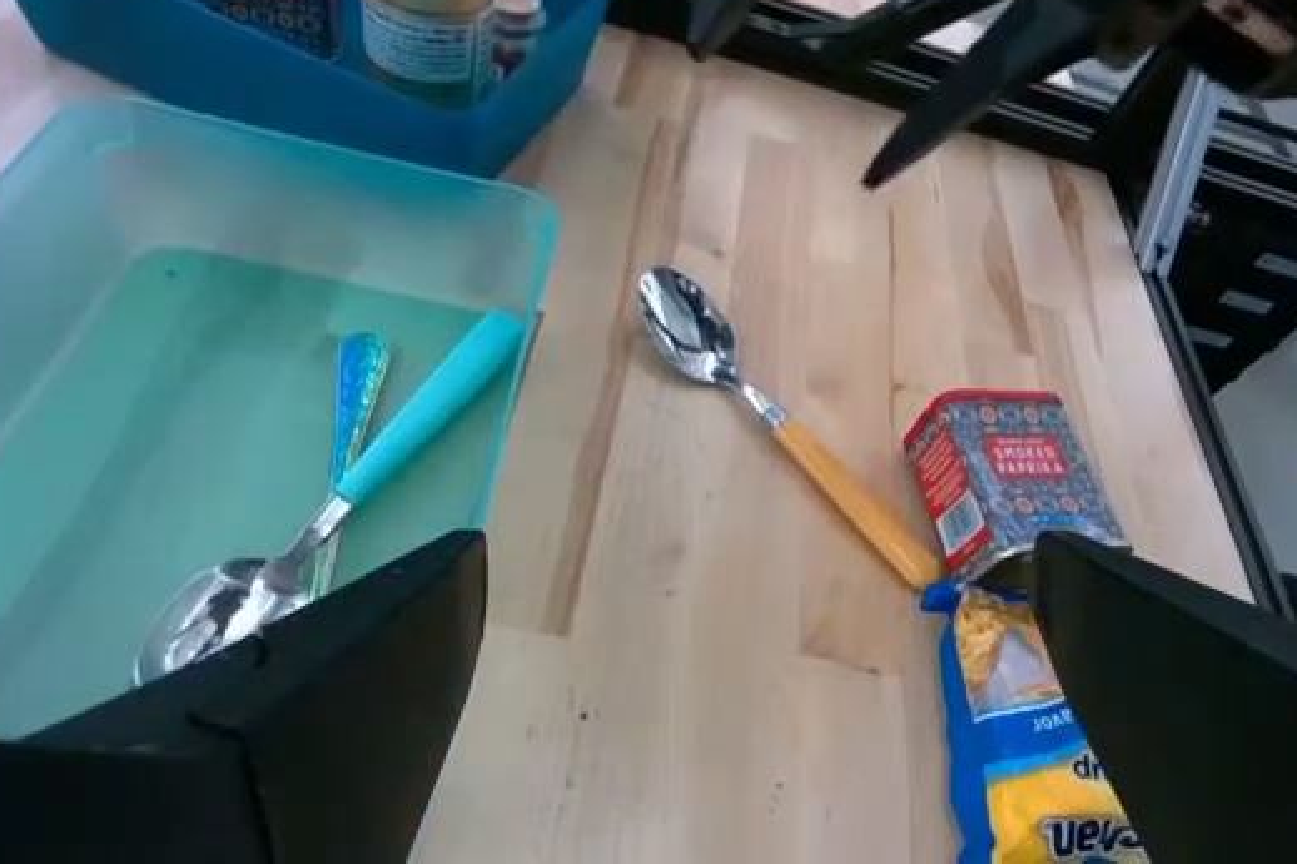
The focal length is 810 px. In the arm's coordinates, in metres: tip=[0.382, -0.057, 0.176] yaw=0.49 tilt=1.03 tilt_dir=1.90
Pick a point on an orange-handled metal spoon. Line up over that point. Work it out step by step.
Orange-handled metal spoon: pixel (789, 439)
Spot straight below the gripper: (576, 838)
Gap right in the image ≈ 0.079 m
Gap up in the image ≈ 0.164 m
Image right, in the arm's axes = (cos(yaw), sin(yaw)) = (cos(0.49), sin(0.49)) = (0.882, 0.471)
Image up, in the arm's axes = (-sin(yaw), cos(yaw)) = (-0.471, 0.882)
Move = gap right × image right + gap up × image up = 0.079 × (0.882, 0.471) + 0.164 × (-0.471, 0.882) = (-0.008, 0.182) m
Goal = tip + move = (0.382, -0.057) + (-0.008, 0.182) = (0.374, 0.125) m
Distance to move = √((-0.008)² + 0.182²) = 0.182 m
Lined up before the move (within 0.02 m)? 0.182 ≥ 0.02, so no
